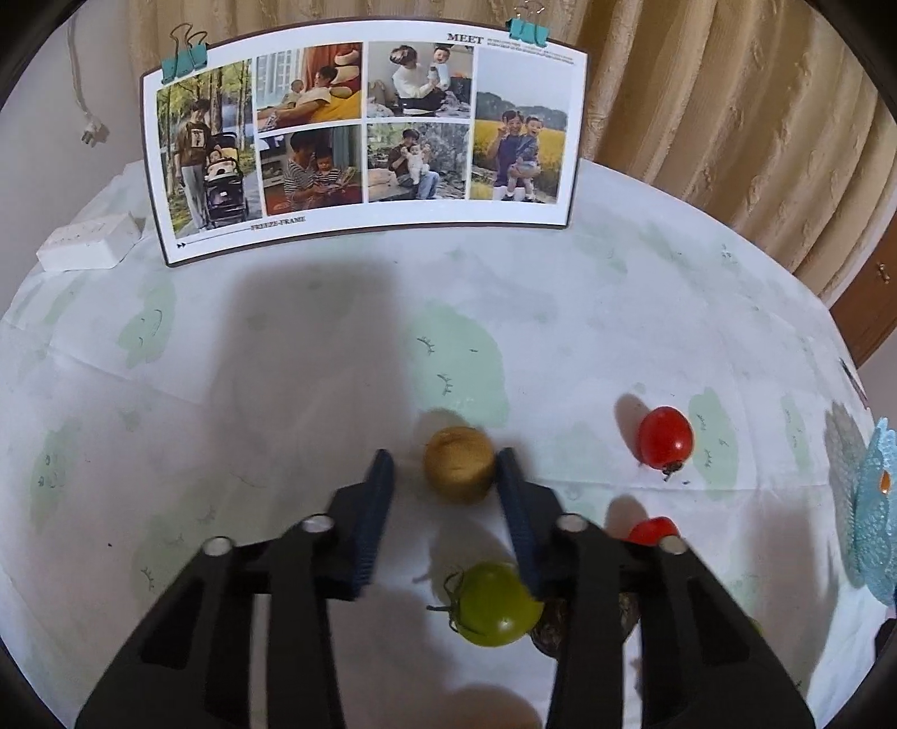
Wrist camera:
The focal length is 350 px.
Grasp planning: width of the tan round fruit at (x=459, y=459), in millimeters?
Around 24 mm.
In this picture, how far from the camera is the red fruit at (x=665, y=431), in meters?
Around 0.125 m.
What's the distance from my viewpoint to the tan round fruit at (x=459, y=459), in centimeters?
Around 11.2 cm.
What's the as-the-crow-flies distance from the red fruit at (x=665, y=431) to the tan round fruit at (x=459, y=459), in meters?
Around 0.091 m.
